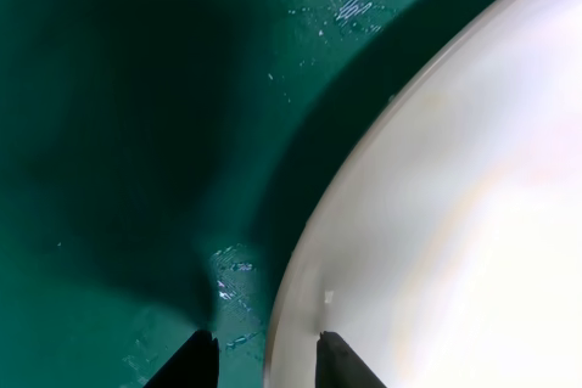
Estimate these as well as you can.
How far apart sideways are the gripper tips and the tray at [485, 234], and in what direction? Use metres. Right 0.054 m
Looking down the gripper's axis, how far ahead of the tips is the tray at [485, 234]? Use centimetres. Roughly 1.3 cm
